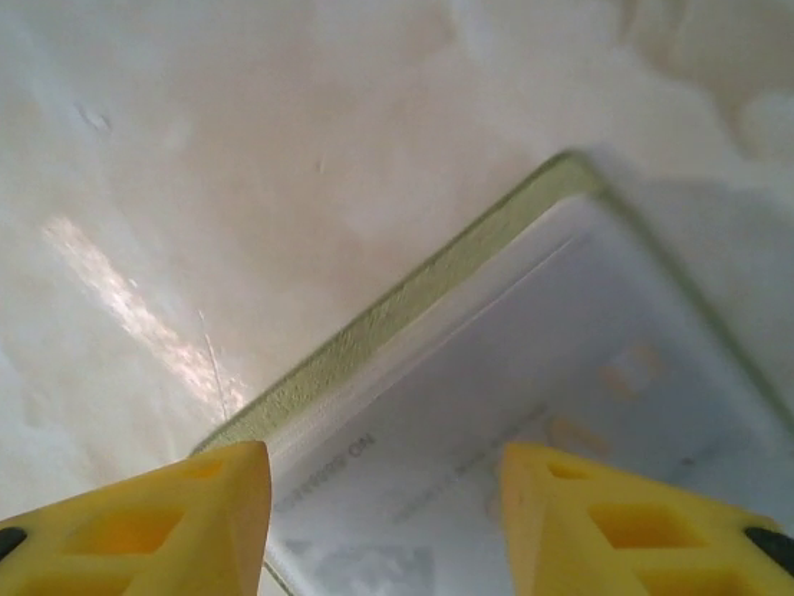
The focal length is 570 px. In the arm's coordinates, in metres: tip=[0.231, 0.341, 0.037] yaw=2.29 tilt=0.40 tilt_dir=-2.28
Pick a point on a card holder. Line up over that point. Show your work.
Card holder: at (398, 309)
Spot straight below the gripper: (391, 432)
Gap right in the image ~ 0.001 m
Gap up in the image ~ 0.023 m
Image right, in the arm's axes = (cos(yaw), sin(yaw)) = (cos(2.29), sin(2.29)) = (-0.659, 0.752)
Image up, in the arm's axes = (-sin(yaw), cos(yaw)) = (-0.752, -0.659)
Move = gap right * image right + gap up * image up = 0.001 * (-0.659, 0.752) + 0.023 * (-0.752, -0.659) = (-0.018, -0.014) m
Goal = tip + move = (0.231, 0.341) + (-0.018, -0.014) = (0.213, 0.327) m
Distance to move = sqrt((-0.018)**2 + (-0.014)**2) = 0.023 m
Lined up already (within 0.02 m)? 0.023 >= 0.02, so no
